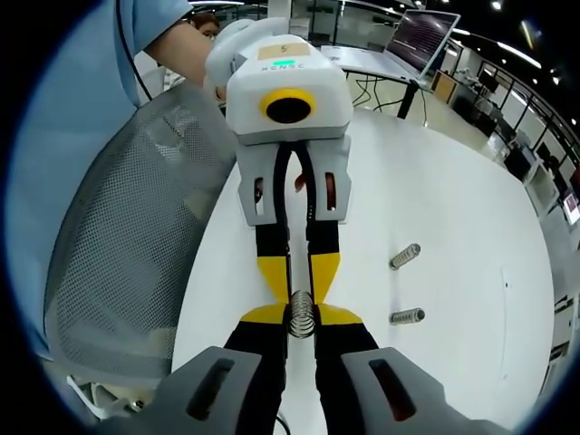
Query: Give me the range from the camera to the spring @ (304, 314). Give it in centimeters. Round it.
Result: 11cm
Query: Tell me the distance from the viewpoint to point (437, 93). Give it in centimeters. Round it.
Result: 294cm
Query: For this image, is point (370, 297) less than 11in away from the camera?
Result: yes
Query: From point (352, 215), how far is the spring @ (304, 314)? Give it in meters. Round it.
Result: 0.19m
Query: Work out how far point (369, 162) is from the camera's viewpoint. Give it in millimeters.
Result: 332mm
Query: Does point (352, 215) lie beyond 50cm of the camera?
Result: no
